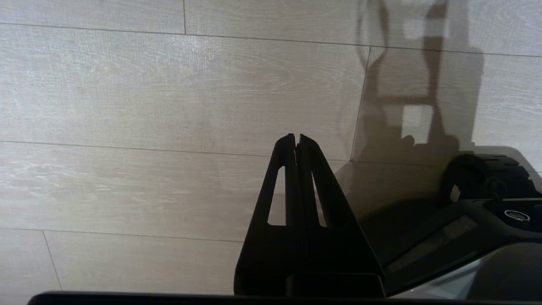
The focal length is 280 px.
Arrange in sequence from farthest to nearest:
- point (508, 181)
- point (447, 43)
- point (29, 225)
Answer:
point (29, 225)
point (447, 43)
point (508, 181)

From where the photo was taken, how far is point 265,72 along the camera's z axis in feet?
1.444

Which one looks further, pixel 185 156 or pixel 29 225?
pixel 29 225

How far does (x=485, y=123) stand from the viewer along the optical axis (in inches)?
18.35

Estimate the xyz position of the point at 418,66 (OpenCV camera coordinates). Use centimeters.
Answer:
(23.1, -13.9, 43.3)

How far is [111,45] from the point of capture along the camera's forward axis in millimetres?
428

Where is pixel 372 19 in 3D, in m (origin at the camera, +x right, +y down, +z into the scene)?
(0.149, -0.201, 0.408)

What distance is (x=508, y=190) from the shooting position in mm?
361

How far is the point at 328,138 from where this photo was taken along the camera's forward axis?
0.482 m

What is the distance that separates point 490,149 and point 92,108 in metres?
0.699

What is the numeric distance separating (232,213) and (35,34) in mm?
436

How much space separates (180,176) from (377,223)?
1.262ft

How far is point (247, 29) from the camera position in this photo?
417 mm

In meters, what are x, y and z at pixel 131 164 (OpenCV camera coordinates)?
(-0.262, 0.018, 0.508)

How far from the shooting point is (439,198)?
0.522 m

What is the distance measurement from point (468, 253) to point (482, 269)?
0.067 feet

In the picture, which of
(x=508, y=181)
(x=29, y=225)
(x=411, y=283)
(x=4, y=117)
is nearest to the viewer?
(x=411, y=283)

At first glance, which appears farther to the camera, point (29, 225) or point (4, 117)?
point (29, 225)

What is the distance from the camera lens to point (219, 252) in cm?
58.3

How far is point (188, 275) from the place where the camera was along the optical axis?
61.2 cm

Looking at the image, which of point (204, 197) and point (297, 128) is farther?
point (204, 197)

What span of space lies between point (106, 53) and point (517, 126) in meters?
0.692

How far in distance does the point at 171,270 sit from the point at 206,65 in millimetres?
451
